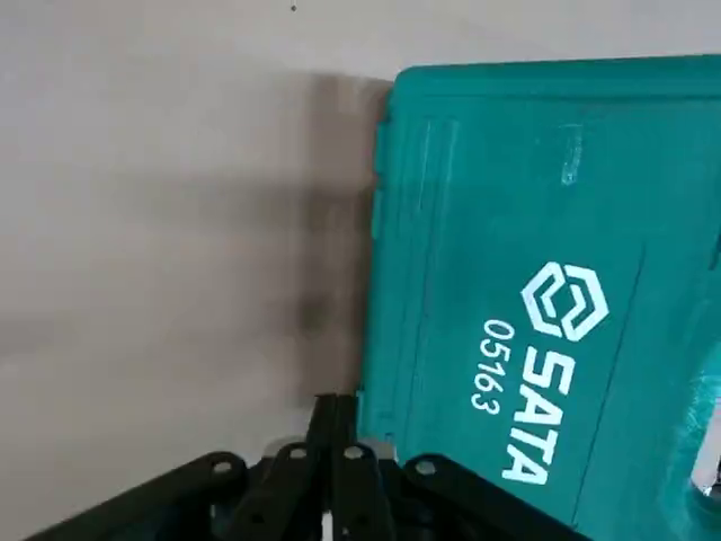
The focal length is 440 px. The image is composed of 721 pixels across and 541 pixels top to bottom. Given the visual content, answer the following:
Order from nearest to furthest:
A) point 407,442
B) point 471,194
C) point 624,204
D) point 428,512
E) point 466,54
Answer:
point 428,512
point 624,204
point 471,194
point 407,442
point 466,54

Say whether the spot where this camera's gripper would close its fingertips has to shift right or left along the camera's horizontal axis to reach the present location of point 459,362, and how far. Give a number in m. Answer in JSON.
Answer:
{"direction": "right", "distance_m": 0.066}

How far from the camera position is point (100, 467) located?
0.29m

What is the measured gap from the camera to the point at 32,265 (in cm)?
23.9

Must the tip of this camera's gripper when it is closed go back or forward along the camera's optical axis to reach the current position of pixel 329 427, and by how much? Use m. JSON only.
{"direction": "back", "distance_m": 0.030}

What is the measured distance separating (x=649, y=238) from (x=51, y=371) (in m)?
0.33

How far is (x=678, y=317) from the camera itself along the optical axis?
0.616ft

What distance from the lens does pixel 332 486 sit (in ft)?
0.32

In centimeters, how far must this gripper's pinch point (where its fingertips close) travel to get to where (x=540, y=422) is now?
12.9

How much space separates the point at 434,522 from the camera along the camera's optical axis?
10.1 cm

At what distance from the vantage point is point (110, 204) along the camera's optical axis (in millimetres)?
251

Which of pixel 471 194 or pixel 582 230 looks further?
pixel 471 194

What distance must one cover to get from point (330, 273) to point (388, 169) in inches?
4.17

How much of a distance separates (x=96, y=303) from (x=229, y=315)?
0.269ft

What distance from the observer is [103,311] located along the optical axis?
0.26 meters

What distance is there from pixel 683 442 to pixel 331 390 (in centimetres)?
25.0

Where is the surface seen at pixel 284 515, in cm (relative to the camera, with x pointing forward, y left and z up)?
(8.1, 1.5, -4.5)

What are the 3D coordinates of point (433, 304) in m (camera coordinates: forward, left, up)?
(0.273, -0.044, -0.017)

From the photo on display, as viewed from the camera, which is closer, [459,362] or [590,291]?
[590,291]

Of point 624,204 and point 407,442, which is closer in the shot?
point 624,204

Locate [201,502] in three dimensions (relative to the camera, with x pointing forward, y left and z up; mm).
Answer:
(101, 38, -52)

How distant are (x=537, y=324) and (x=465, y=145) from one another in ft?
0.33

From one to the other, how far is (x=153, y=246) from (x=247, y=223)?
61 millimetres

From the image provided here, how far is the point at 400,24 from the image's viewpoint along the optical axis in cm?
31.8

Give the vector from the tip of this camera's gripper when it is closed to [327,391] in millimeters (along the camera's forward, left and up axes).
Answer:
(220, 22, -48)

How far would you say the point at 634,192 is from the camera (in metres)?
0.18

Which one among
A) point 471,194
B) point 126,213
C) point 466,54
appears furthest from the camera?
point 466,54
